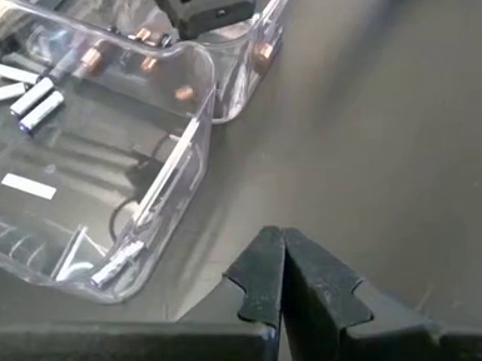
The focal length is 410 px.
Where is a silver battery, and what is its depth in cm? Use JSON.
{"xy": [20, 107], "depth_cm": 35.5}
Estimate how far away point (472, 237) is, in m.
0.315
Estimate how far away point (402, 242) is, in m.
0.312
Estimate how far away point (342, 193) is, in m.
0.332
